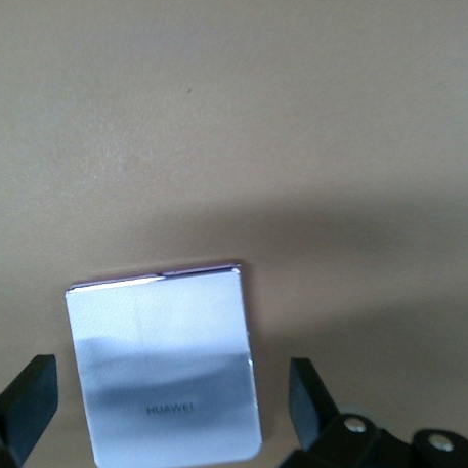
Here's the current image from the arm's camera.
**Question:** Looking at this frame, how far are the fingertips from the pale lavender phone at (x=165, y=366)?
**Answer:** Distance is 0.6 centimetres.

